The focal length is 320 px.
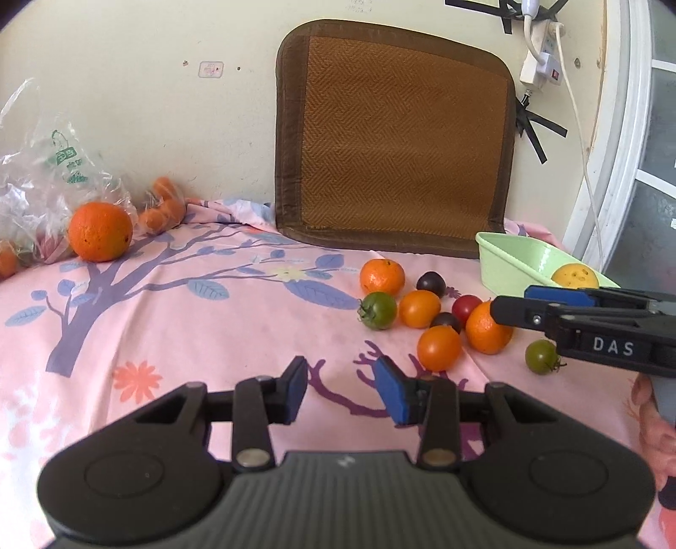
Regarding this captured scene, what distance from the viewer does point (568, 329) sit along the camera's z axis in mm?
128

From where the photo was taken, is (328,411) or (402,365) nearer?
(328,411)

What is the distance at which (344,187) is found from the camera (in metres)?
0.441

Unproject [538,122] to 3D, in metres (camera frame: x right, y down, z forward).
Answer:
(0.369, -0.322, 0.456)

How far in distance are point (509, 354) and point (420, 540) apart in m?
0.230

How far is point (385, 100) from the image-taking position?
1.272 ft

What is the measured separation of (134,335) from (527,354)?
0.291 m

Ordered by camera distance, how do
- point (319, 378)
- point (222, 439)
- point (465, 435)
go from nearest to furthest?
point (222, 439) < point (465, 435) < point (319, 378)

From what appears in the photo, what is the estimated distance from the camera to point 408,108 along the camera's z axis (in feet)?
1.305

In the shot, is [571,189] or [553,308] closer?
[553,308]

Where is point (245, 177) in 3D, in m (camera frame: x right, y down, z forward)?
(-0.145, -0.164, 0.419)

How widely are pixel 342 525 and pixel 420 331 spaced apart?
0.210 meters

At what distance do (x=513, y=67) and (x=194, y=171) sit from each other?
0.554 meters

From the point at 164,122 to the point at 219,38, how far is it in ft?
0.465

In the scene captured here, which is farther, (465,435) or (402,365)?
(402,365)

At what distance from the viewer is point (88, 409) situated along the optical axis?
11.9 centimetres

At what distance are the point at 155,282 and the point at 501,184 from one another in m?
0.533

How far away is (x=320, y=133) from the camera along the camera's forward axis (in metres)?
0.397

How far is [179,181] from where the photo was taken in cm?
39.4

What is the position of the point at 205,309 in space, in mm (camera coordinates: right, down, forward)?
(-106, 14, 221)

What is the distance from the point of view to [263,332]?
0.696ft

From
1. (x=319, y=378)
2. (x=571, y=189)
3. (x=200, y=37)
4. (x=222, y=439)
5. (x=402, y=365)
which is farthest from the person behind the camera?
(x=571, y=189)

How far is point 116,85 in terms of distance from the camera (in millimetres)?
285
